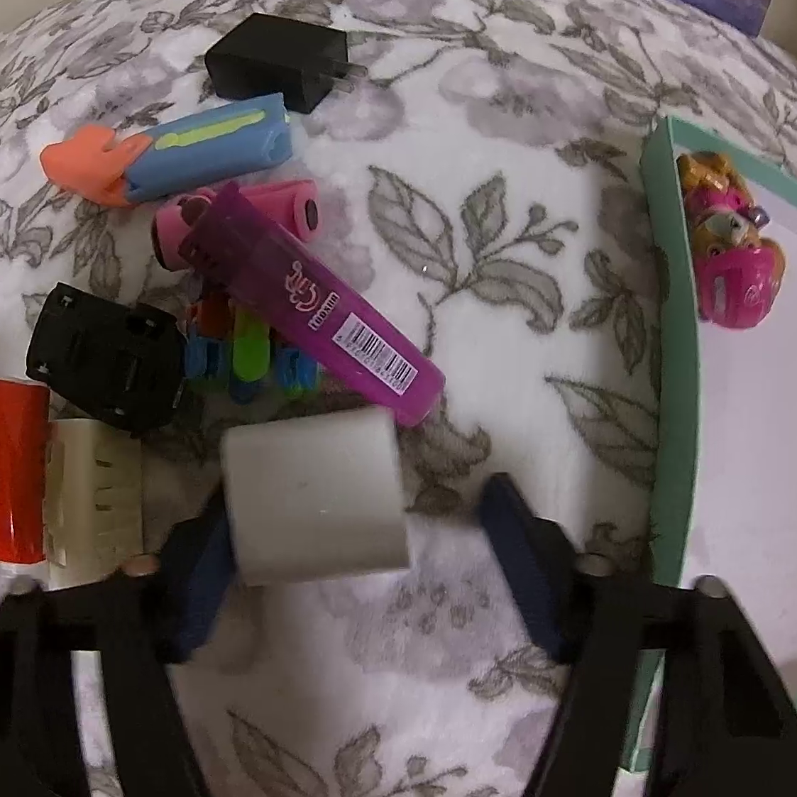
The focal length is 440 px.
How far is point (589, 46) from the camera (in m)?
0.174
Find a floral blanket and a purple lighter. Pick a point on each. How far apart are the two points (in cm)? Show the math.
Floral blanket: at (477, 176), depth ~ 15.0 cm
Purple lighter: at (236, 246), depth ~ 8.8 cm
Difference in the image plane ~ 8.4 cm
Depth difference = 15.0 - 8.8 = 6.2 cm
Distance = sqrt(difference in the image plane**2 + depth difference**2) = sqrt(8.4**2 + 6.2**2) = 10.4 cm
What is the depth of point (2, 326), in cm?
14.8
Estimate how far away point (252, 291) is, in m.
0.093
